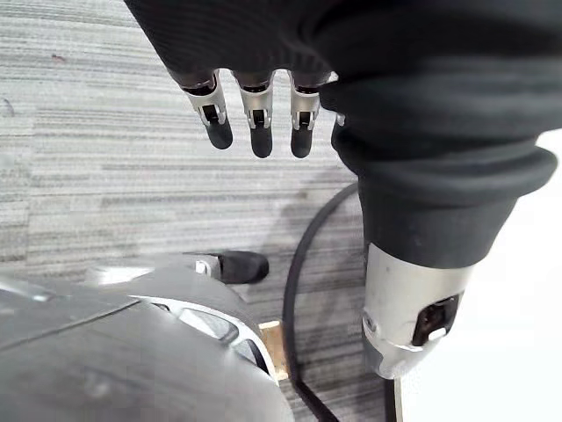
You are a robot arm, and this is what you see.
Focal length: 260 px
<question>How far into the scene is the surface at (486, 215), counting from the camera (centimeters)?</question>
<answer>6.1 centimeters</answer>
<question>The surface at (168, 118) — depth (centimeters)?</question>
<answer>57.8 centimeters</answer>
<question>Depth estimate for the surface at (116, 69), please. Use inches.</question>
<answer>22.3 inches</answer>
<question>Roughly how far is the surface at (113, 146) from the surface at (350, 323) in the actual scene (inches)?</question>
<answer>24.8 inches</answer>
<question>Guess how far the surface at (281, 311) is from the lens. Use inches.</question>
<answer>22.2 inches</answer>
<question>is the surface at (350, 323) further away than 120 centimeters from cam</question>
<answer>no</answer>
